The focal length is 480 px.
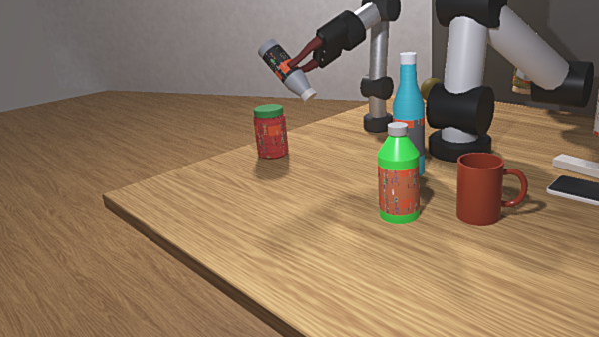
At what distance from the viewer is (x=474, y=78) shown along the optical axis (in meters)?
0.915

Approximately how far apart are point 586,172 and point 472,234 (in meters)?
0.314

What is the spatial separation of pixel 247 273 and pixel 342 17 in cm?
52.7

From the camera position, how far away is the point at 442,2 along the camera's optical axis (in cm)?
90.6

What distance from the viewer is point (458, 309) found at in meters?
0.554

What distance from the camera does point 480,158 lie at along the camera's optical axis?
74.2 cm

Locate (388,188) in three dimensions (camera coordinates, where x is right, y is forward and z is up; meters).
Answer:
(0.136, 0.733, -0.031)

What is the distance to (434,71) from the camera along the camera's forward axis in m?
1.615

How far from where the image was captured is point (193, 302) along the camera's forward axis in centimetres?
165.7

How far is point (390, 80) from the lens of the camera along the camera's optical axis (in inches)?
44.93

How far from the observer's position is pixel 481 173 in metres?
0.685

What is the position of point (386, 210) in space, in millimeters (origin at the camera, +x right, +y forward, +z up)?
(136, 751, -66)

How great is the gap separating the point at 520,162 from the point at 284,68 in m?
0.499

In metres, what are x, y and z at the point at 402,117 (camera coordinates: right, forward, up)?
(0.187, 0.865, 0.094)

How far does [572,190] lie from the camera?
2.541 feet
